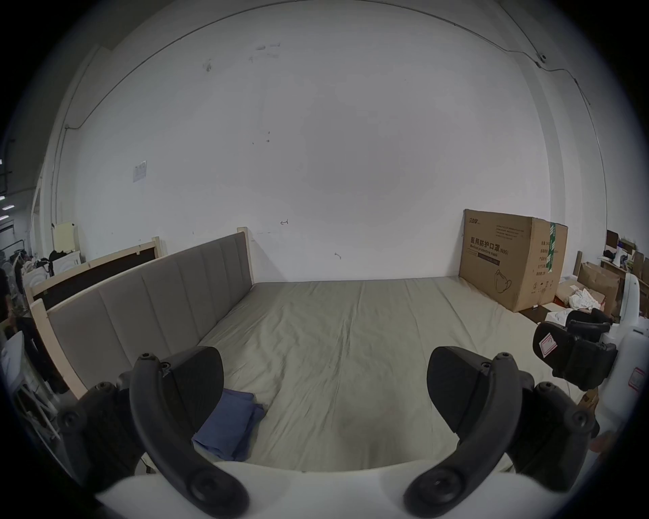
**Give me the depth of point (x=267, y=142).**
104.5 centimetres

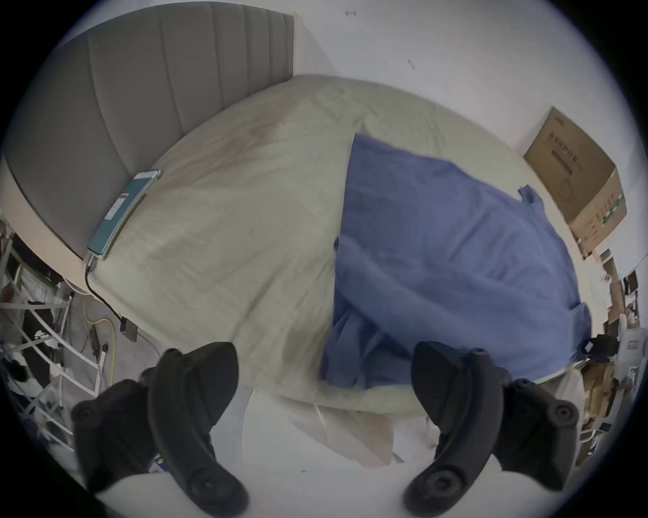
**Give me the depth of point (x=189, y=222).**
17.2 centimetres

